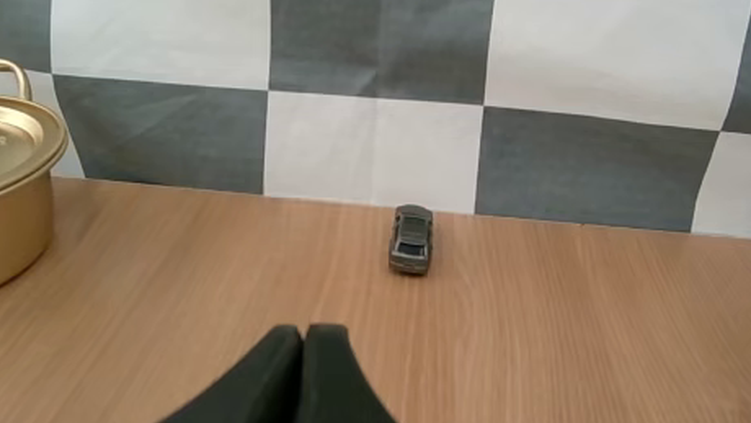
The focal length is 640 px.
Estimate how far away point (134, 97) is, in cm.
46.8
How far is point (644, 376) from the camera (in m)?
0.326
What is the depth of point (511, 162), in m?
0.459
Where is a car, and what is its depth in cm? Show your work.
Pixel: (413, 221)
Opposite edges: (391, 239), (431, 239)
Apparent size = 431 - 391 = 40 px
Actual size ≈ 2.5 cm
Depth = focal length · actual size / apparent size = 640 · 2.5 / 40 = 40.0 cm
